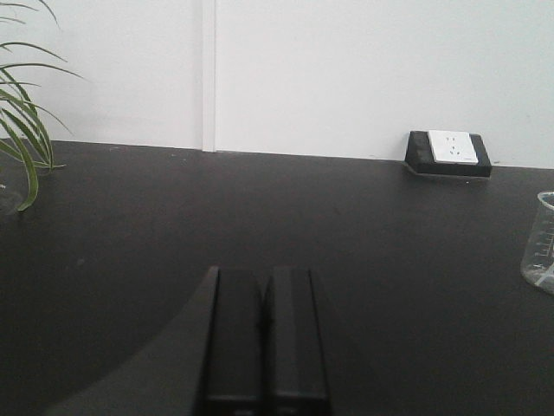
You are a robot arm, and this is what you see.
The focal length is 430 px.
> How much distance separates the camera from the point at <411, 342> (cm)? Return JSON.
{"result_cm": 37.8}
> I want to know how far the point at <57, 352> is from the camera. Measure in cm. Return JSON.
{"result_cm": 34.2}
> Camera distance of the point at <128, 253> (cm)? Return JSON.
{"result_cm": 49.5}
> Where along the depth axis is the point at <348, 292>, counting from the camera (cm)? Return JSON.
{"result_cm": 44.6}
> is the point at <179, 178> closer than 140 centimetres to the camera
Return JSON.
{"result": true}
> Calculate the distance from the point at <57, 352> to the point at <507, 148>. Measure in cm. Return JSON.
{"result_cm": 92.5}
